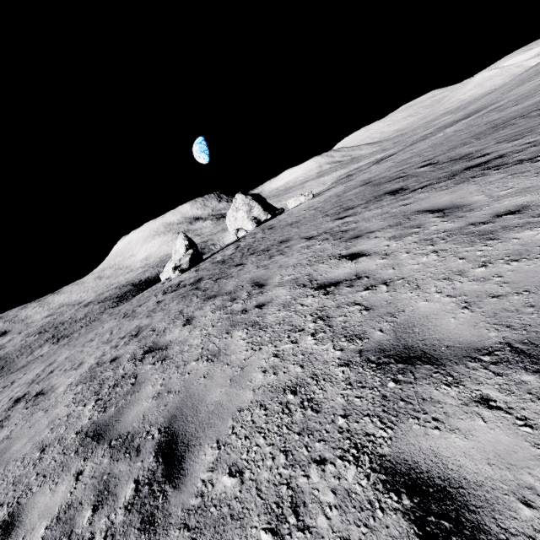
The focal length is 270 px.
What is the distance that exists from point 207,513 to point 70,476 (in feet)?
7.47

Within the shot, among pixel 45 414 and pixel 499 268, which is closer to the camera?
pixel 499 268

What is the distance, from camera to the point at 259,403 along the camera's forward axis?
279cm

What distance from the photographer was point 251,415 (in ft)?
8.84

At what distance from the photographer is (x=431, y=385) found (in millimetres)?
2072

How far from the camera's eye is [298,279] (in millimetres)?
5488

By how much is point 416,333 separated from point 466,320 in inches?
17.1

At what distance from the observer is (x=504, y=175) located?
5344 millimetres

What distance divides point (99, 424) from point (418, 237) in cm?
578

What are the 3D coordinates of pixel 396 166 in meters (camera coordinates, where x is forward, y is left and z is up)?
(14.50, -6.82, 5.55)

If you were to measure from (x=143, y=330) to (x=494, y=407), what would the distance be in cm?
798

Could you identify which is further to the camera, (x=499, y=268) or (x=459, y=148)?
(x=459, y=148)

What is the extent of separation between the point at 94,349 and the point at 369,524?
978 cm

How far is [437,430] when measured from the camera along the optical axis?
177cm

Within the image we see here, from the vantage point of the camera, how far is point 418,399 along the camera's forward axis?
6.63ft

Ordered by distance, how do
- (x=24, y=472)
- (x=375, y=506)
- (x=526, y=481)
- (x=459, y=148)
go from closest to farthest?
(x=526, y=481), (x=375, y=506), (x=24, y=472), (x=459, y=148)

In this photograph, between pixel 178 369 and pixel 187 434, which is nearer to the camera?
pixel 187 434

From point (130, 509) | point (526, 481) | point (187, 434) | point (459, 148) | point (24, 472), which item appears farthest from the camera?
point (459, 148)

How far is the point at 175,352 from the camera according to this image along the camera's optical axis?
5145 mm

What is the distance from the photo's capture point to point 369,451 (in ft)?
6.08

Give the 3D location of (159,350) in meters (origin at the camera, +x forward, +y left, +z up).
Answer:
(5.66, 2.33, -1.69)

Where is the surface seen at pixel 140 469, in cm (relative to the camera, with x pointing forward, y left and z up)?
(273, 131, -202)

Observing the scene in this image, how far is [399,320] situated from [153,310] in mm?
9494
